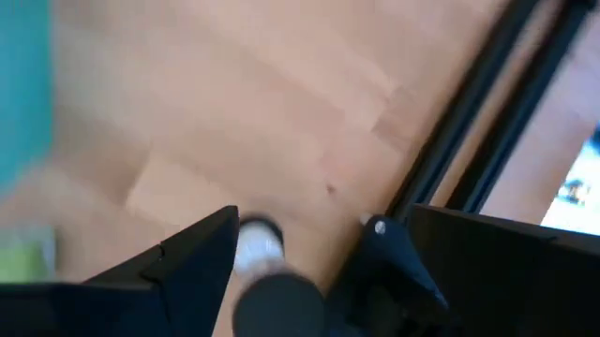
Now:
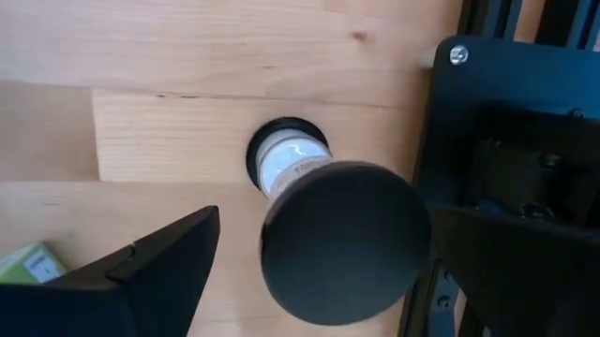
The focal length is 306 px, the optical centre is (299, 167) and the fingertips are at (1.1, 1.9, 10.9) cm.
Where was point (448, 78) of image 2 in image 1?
[370, 239]
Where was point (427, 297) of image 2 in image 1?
out of view
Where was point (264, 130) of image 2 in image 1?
[251, 221]
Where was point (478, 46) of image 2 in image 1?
[392, 228]
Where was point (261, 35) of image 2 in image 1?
[275, 165]
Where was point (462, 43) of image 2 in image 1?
[384, 221]
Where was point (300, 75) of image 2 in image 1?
[287, 196]
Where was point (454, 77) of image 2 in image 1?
[373, 240]
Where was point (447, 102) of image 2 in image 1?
[364, 253]
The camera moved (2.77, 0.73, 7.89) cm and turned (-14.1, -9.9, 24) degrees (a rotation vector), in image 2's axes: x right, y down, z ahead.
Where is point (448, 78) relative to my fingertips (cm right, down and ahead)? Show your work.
Same point in image 1: (370, 239)
Lens distortion: small
Corrected for the turn = (370, 239) rotated by (14.1, 9.9, -24) degrees = (435, 119)
Parallax in y = 119 - 78 = 41 px
Pixels from centre = 119 - 167 = -48 px
Depth = (focal length * move down - pixels from centre * move ahead) / parallax = (306 * 0.73 - (-48) * 7.89) / 41 = (223.38 - (-378.72)) / 41 = 602.1 / 41 = 14.7 cm
Right of the camera = (x - centre x) * depth / focal length = (448 - 299) * 14.7 / 306 = 7.2 cm
Down from the camera = (y - centre y) * depth / focal length = (78 - 167) * 14.7 / 306 = -4.3 cm
From the fingertips = (right, down, depth) - fingertips = (7.2, -4.3, 14.7) - (1.1, 1.9, 10.9) = (6.1, -6.2, 3.8) cm
Is that point where the fingertips would close? no
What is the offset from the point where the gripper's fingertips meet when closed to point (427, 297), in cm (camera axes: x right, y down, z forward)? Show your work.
Same point in image 1: out of view, so can't triangulate
Depth by eye: about 19.8 cm
Right of the camera = (x - centre x) * depth / focal length = (427 - 299) * 19.8 / 306 = 8.3 cm
Down from the camera = (y - centre y) * depth / focal length = (297 - 167) * 19.8 / 306 = 8.4 cm
From the fingertips = (right, down, depth) - fingertips = (8.3, 8.4, 19.8) - (1.1, 1.9, 10.9) = (7.2, 6.5, 8.9) cm
Is that point where the fingertips would close? no
